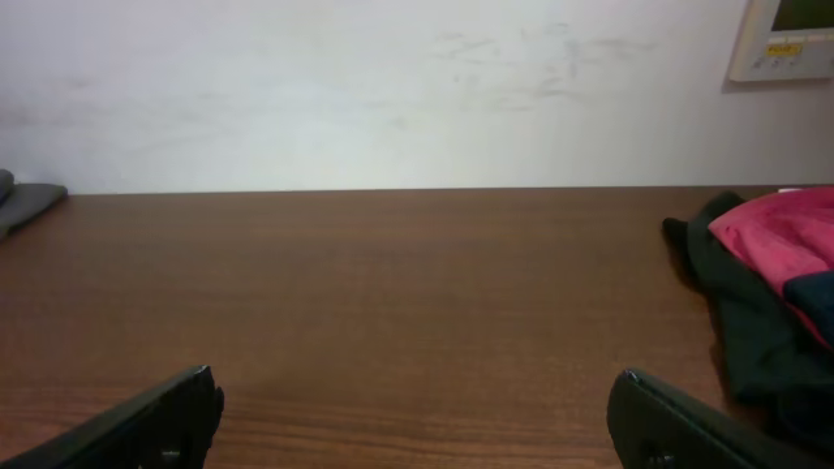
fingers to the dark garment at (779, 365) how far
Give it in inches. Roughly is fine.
~13 inches
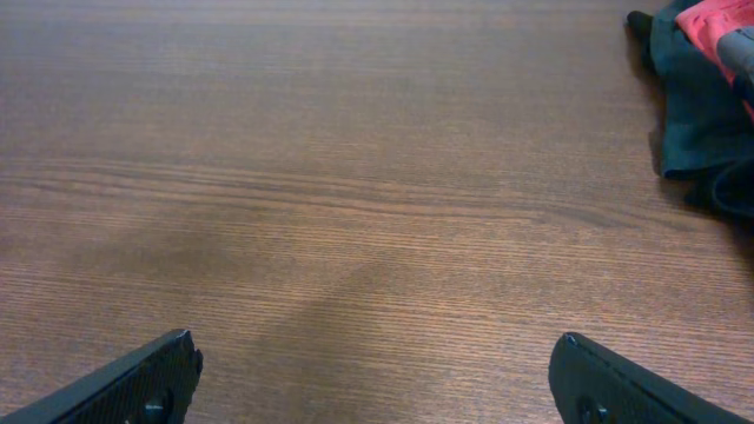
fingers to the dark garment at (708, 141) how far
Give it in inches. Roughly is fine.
~13 inches
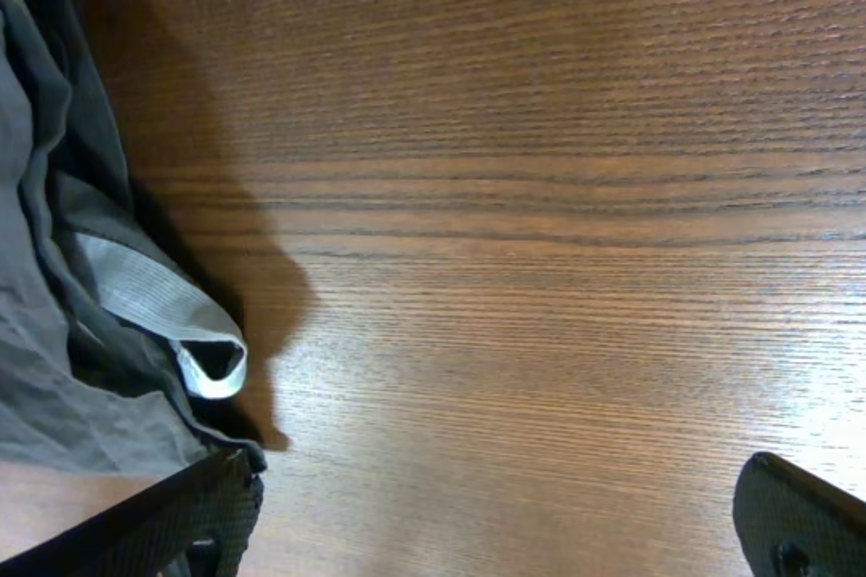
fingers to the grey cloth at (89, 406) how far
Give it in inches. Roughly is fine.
~9 inches
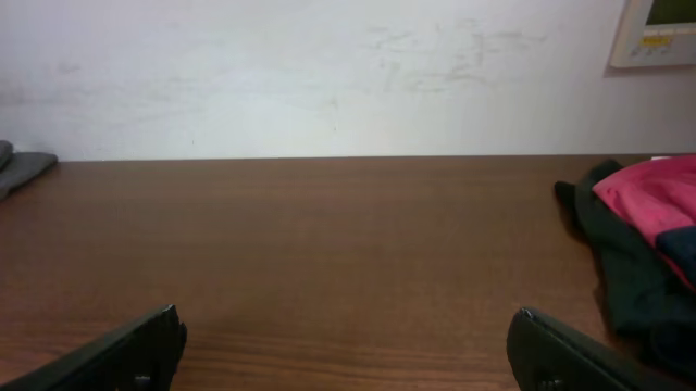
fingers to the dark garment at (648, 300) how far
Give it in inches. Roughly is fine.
~13 inches
